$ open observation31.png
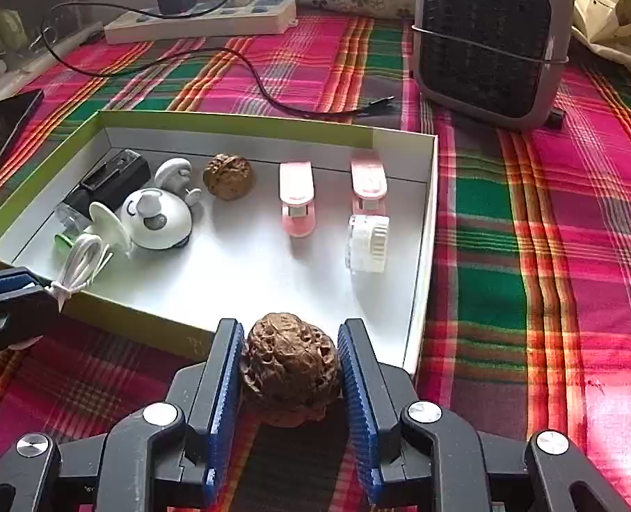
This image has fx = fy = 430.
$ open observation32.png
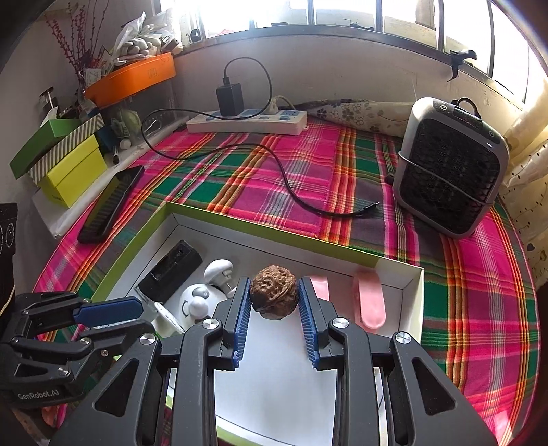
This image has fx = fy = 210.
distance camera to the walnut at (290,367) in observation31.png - 100 mm
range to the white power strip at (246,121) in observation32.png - 359 mm
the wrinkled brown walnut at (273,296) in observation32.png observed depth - 101 mm
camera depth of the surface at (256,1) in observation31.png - 471 mm
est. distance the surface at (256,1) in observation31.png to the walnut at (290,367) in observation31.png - 513 mm
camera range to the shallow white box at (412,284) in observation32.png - 132 mm
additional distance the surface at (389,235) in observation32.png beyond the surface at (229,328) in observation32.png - 115 mm
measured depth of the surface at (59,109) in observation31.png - 361 mm
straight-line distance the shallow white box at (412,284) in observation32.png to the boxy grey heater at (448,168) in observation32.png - 117 mm
